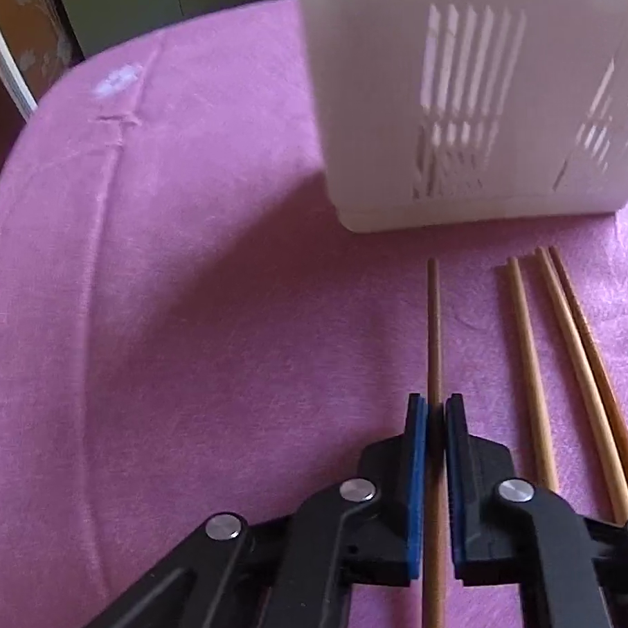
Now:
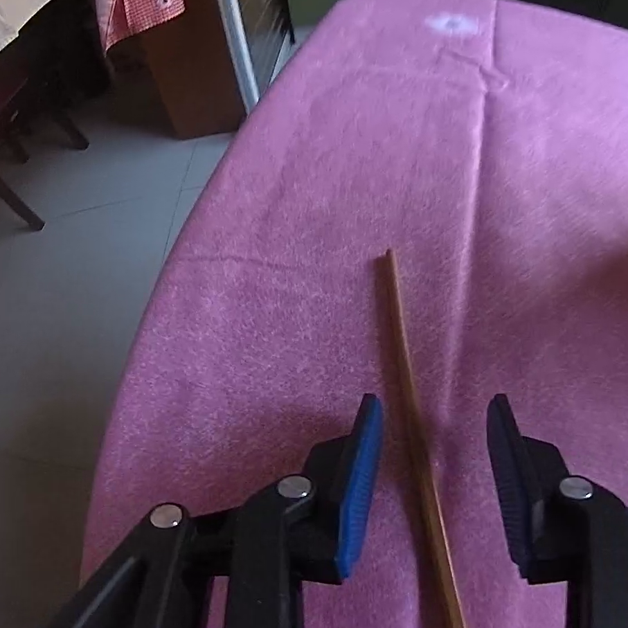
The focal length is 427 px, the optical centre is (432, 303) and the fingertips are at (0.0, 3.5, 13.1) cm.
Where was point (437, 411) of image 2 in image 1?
[78, 475]
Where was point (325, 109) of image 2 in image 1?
[9, 227]
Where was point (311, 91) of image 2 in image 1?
[3, 213]
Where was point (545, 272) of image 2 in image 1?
[138, 316]
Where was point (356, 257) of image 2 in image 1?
[22, 359]
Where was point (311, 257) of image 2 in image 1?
[3, 370]
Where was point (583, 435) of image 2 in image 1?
[183, 471]
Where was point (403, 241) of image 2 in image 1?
[46, 332]
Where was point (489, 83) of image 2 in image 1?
[125, 133]
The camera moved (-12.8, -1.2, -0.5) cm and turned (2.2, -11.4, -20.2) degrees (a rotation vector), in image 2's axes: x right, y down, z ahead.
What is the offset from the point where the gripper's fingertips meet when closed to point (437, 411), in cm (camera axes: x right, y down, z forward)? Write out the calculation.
In image 1: (78, 475)
Lens distortion: too large to triangulate
Estimated depth ≈ 14.0 cm
Right of the camera = (x − centre x) × depth / focal length = (437 − 432) × 14.0 / 427 = 0.2 cm
Down from the camera = (y − centre y) × depth / focal length = (411 − 303) × 14.0 / 427 = 3.5 cm
Offset = (right, down, depth) − fingertips = (0.2, 3.5, 14.0) − (0.0, 3.5, 13.1) = (0.2, 0.0, 0.9) cm
Between the fingers? maybe
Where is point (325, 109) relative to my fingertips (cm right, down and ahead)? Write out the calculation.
In image 1: (9, 227)
Lens distortion: too large to triangulate
Estimated depth ≈ 20.4 cm
Right of the camera ≈ -5.6 cm
Down from the camera ≈ -10.3 cm
Offset = (right, down, depth) − fingertips = (-5.6, -10.3, 20.4) − (0.0, 3.5, 13.1) = (-5.6, -13.8, 7.3) cm
Between the fingers? no
